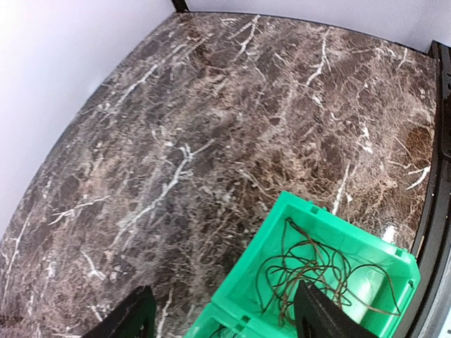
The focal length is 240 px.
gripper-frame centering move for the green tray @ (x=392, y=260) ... Right: 15.1 centimetres, down: 5.5 centimetres.
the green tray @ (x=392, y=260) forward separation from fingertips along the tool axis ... 5.8 centimetres.
